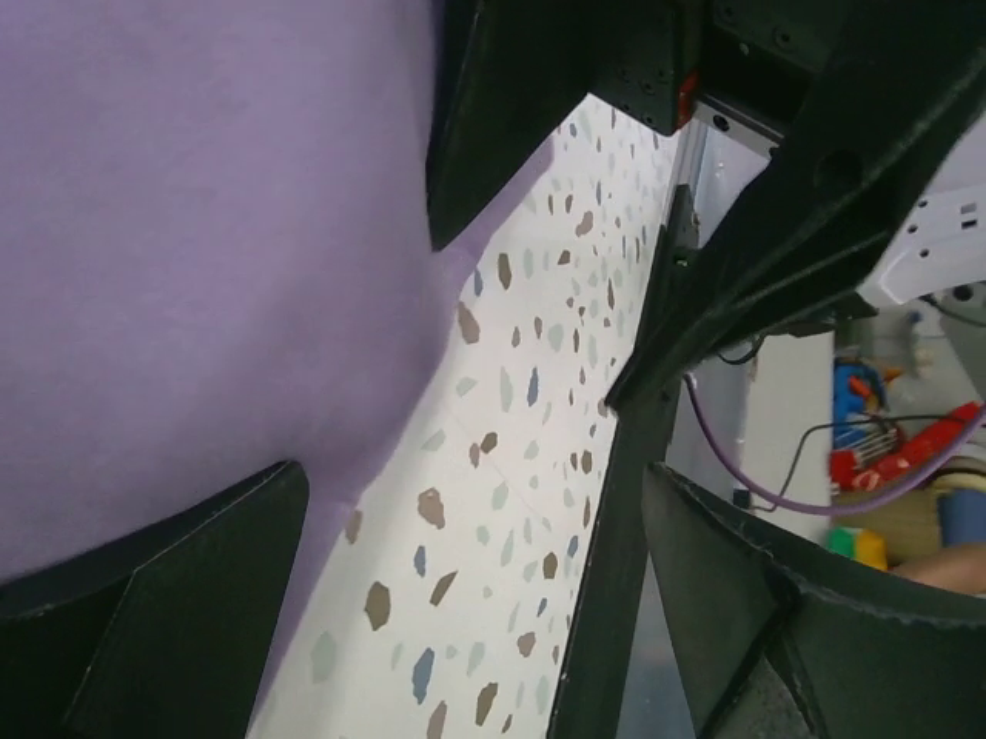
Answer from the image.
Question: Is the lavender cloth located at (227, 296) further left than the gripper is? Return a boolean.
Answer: true

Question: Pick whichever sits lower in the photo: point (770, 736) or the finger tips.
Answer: In the photo, point (770, 736) appears lower than the finger tips.

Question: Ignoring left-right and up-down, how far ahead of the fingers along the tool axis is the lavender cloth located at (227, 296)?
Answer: Looks like 0.019m.

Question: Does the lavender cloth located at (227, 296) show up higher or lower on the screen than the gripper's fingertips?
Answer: In the camera image, the lavender cloth located at (227, 296) appears higher than the gripper's fingertips.

